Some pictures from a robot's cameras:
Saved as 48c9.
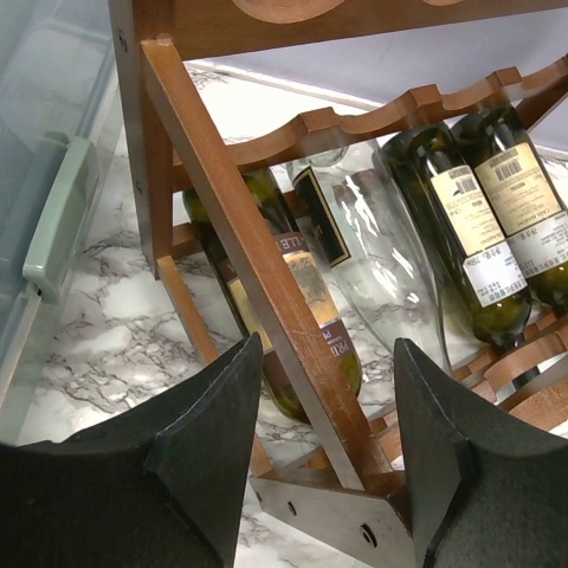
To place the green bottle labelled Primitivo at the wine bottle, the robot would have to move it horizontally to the right in the image.
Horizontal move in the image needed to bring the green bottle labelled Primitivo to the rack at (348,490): right.
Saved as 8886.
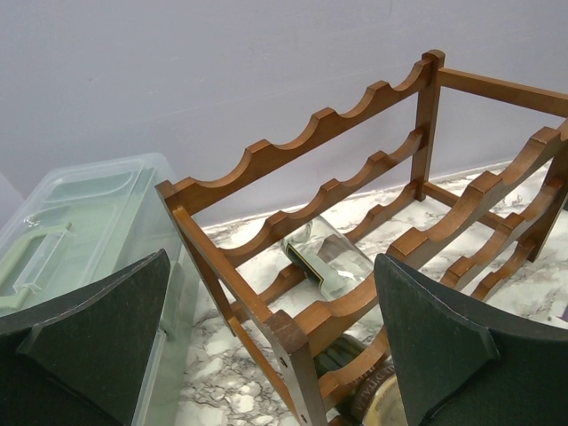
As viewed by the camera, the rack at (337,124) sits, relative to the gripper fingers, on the right.
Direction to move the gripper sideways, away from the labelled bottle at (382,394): left.
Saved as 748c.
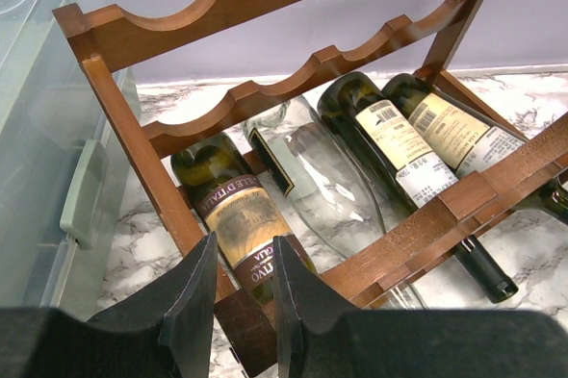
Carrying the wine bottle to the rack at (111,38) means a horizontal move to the left in the frame.
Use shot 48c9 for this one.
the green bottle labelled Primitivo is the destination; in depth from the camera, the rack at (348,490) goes farther
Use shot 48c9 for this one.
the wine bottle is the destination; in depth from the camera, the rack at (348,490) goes farther
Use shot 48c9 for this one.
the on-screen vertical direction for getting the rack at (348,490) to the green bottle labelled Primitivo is up
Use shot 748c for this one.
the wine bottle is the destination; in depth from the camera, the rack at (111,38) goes farther
